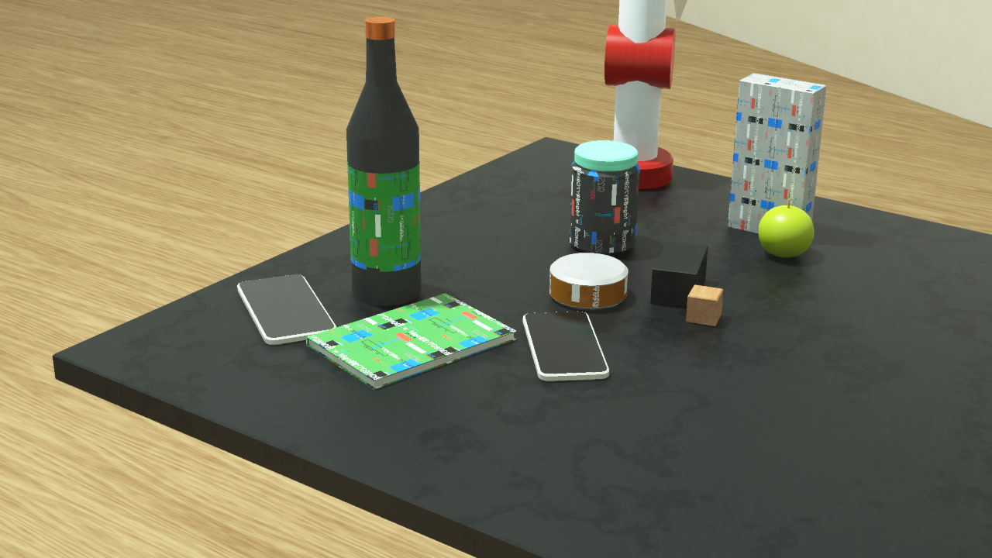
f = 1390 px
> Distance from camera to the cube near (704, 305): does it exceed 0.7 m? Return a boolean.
true
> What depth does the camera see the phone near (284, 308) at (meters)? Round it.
1.5
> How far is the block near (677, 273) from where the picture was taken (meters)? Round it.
1.5
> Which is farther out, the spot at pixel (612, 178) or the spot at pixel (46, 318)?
spot at pixel (46, 318)
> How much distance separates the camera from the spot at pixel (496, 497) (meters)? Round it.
1.1
